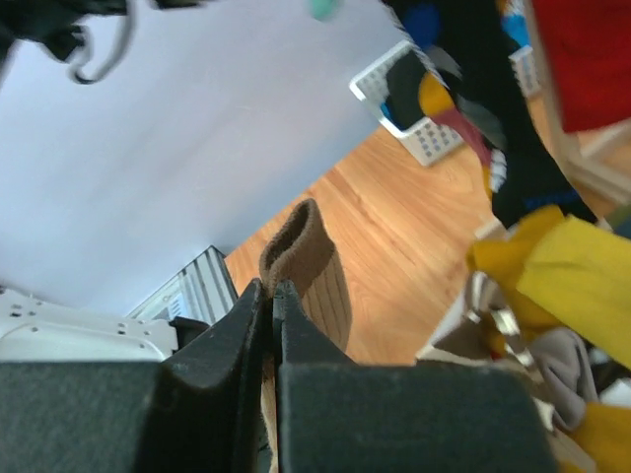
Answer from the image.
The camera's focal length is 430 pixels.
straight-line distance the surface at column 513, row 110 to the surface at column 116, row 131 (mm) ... 552
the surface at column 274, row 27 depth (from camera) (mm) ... 639
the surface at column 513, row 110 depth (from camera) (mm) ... 335
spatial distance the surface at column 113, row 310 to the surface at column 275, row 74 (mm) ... 552
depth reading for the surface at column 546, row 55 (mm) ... 390
